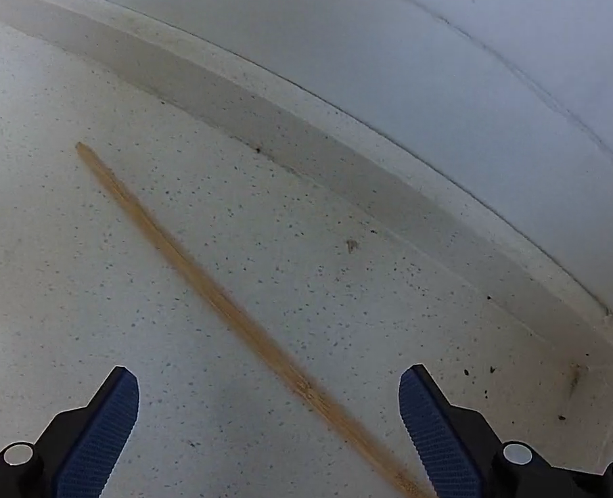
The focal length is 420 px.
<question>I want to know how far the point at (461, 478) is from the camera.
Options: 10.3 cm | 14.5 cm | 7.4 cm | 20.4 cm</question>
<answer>7.4 cm</answer>
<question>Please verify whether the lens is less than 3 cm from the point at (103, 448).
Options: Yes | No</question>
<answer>No</answer>
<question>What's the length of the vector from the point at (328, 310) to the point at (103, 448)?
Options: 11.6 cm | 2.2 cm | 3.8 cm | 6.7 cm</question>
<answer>11.6 cm</answer>
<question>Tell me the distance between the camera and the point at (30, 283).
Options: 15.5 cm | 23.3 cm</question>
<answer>15.5 cm</answer>
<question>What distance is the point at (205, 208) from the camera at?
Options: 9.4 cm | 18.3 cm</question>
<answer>18.3 cm</answer>
